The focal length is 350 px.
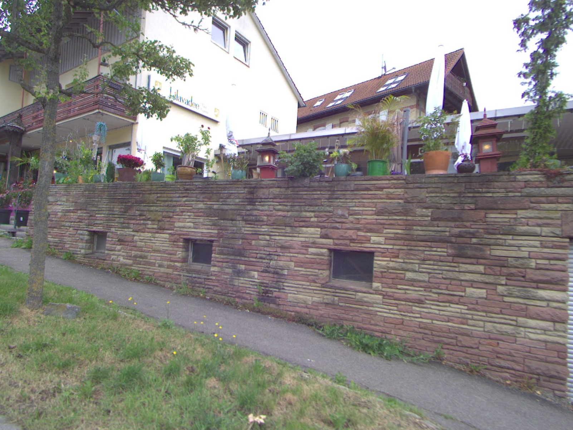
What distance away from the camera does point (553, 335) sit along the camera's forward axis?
4.34 meters

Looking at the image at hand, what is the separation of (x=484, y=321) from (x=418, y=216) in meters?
1.54

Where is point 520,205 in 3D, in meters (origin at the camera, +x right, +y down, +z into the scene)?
(2.98, -0.11, 4.66)

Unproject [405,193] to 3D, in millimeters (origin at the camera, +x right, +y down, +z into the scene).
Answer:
(1748, -305, 5282)

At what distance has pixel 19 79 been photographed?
4148mm

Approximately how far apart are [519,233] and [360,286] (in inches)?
86.5

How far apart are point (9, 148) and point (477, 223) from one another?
68.2 feet

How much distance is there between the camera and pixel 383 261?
5274 mm

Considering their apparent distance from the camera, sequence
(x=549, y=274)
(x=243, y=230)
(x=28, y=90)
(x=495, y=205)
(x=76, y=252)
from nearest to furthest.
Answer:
(x=28, y=90)
(x=549, y=274)
(x=495, y=205)
(x=243, y=230)
(x=76, y=252)

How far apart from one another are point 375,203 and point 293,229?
1.40 meters

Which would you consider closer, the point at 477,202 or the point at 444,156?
the point at 477,202

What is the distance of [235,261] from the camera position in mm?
6359

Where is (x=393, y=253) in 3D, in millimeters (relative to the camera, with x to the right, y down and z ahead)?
(1565, 538, 5241)

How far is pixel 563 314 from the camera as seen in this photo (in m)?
4.31

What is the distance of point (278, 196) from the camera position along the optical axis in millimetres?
6181

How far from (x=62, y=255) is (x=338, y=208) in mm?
7154

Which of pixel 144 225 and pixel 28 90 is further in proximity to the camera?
pixel 144 225

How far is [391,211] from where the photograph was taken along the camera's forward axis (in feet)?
17.4

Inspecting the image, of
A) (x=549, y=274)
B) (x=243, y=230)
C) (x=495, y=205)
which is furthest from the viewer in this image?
(x=243, y=230)

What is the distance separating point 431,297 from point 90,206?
7.67 m

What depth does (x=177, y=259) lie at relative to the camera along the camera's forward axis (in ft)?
22.8

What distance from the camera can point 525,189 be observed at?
4.70 meters

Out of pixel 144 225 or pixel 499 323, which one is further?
pixel 144 225
